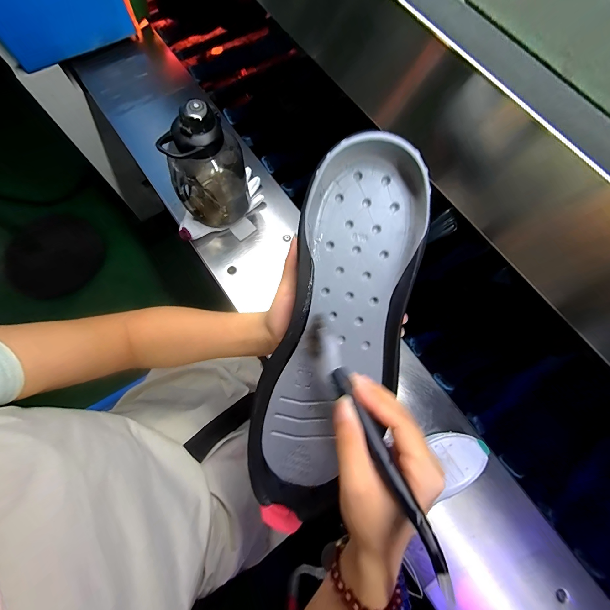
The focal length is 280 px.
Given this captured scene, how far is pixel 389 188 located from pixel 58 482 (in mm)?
317

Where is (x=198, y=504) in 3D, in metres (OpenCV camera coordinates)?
(-0.105, 0.196, 0.280)

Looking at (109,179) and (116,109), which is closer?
(116,109)

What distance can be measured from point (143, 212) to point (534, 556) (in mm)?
1496

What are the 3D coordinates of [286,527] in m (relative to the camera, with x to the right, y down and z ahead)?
(-0.017, 0.203, 0.259)

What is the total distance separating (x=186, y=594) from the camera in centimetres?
21.5

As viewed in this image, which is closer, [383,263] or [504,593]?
[383,263]

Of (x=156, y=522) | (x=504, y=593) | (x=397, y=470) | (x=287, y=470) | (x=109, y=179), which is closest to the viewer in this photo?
(x=397, y=470)

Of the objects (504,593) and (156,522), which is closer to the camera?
(156,522)

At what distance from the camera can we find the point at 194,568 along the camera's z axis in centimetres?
23.6

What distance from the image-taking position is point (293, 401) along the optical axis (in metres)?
0.284

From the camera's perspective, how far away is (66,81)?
2.389 ft

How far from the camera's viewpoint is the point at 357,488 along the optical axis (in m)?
0.180

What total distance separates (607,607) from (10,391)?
79.3 cm

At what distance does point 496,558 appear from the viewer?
0.455 meters

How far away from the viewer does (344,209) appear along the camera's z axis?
0.256 metres

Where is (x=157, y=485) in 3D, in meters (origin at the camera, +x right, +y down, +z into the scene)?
(-0.127, 0.155, 0.246)

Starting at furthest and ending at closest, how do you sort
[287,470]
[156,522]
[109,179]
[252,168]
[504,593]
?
[109,179], [252,168], [504,593], [287,470], [156,522]

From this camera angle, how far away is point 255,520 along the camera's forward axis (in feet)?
1.225

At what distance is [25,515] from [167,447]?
14.1cm

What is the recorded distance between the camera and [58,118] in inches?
31.65

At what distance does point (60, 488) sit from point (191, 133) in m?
0.447

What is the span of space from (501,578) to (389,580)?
0.434 m
